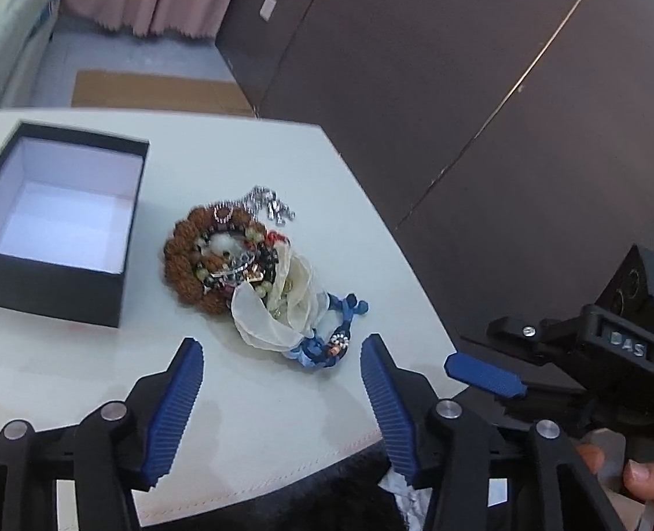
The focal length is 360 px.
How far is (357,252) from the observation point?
1.137ft

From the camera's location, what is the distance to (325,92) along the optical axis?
37.48 inches

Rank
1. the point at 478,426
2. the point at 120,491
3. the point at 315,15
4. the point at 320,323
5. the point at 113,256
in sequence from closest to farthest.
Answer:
the point at 120,491
the point at 478,426
the point at 113,256
the point at 320,323
the point at 315,15

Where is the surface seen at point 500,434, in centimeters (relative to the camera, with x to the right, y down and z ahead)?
(4.5, 4.3, 7.5)

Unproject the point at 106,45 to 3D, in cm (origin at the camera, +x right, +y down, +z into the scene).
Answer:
(-94.5, -97.2, 111.6)

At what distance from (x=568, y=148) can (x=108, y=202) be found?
665mm

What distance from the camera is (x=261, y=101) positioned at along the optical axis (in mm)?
1229

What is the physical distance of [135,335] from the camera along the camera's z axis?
0.196 meters

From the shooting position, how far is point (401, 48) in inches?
28.61

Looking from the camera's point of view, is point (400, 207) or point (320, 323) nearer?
point (320, 323)

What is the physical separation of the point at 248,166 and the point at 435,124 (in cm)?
51.8

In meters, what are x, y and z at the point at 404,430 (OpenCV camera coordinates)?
(0.020, 0.040, 0.079)

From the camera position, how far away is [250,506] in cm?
51.4

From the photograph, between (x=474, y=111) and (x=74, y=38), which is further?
(x=74, y=38)

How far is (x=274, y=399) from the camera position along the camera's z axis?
21.9 cm

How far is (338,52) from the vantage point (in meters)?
0.887

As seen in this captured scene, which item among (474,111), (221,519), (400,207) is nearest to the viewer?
(221,519)

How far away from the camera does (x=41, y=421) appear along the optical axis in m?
0.133

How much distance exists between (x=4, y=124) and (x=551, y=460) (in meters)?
0.423

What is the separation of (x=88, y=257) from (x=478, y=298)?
0.666 meters

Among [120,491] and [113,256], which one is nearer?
[120,491]

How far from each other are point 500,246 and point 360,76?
561 mm

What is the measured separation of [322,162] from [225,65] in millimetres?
1388
